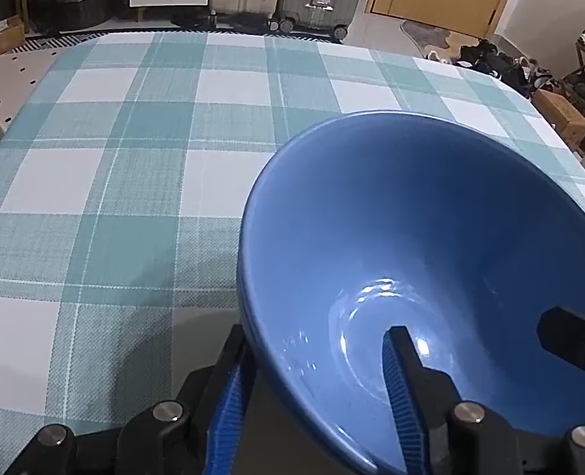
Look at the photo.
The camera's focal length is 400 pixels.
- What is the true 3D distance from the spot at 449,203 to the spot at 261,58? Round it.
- ~42 cm.
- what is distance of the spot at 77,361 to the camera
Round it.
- ~22 cm.
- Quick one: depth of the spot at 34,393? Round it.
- ~20 cm.
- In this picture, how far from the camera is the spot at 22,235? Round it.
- ~27 cm.
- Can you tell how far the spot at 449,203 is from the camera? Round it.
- ~20 cm.
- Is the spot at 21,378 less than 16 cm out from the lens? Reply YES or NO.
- NO.
